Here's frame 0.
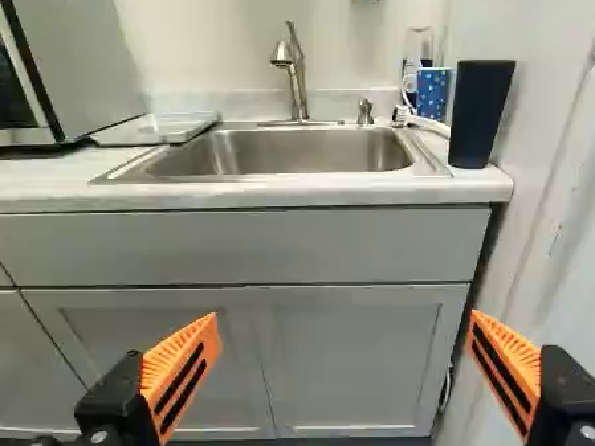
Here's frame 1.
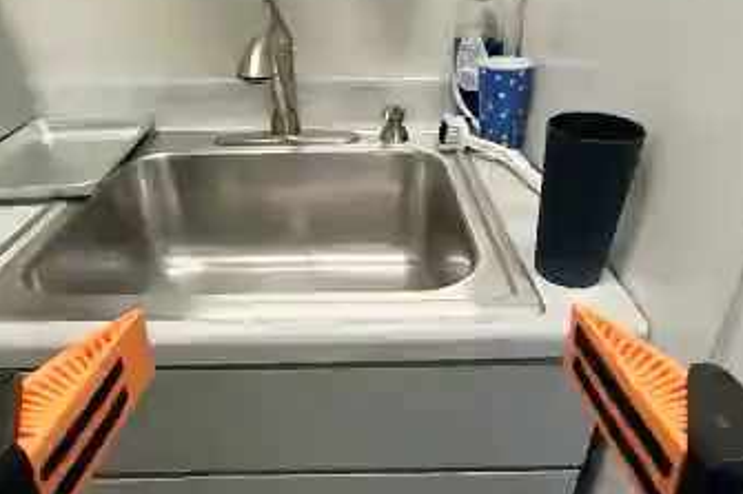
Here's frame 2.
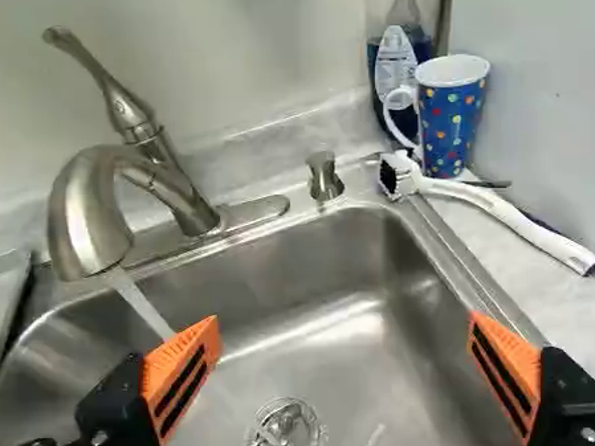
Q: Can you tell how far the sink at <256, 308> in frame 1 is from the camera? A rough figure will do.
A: That's 53 centimetres.
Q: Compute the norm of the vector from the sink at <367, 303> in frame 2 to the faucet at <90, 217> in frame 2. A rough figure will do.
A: ~42 centimetres
